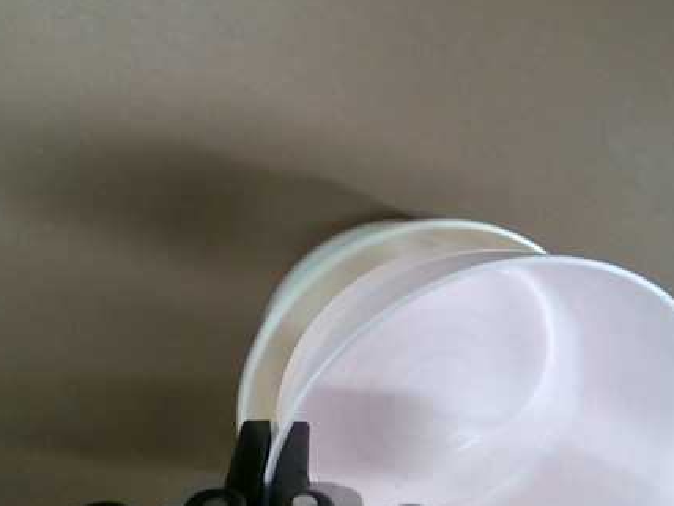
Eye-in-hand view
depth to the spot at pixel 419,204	0.221 meters
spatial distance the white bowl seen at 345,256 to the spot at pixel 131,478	0.117 meters
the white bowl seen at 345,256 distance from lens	0.200 meters
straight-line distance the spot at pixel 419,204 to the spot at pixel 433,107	0.034 meters
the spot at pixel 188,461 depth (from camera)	0.229 meters
